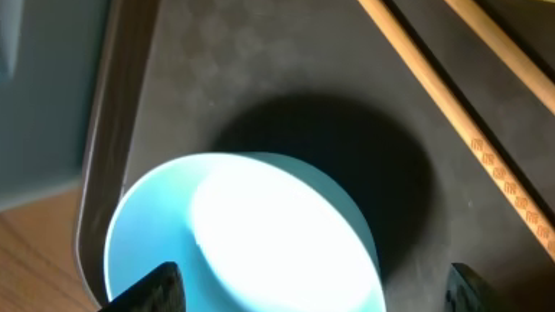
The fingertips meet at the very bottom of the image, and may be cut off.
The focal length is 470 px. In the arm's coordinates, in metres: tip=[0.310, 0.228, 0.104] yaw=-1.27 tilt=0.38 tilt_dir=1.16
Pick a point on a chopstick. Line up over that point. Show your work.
Chopstick: at (532, 215)
Spot straight below the gripper: (384, 168)
Error right in the image ≈ 0.059 m
Error up in the image ≈ -0.013 m
Image right, in the arm's axes = (cos(yaw), sin(yaw)) = (cos(-1.27), sin(-1.27)) = (0.296, -0.955)
Image up, in the arm's axes = (-sin(yaw), cos(yaw)) = (0.955, 0.296)
Move = error right * image right + error up * image up = 0.059 * (0.296, -0.955) + (-0.013) * (0.955, 0.296) = (0.005, -0.060) m
Target = tip + move = (0.310, 0.228) + (0.005, -0.060) = (0.315, 0.168) m
Distance to move = sqrt(0.005^2 + (-0.060)^2) = 0.060 m
Already lined up (within 0.02 m)? 0.060 >= 0.02, so no
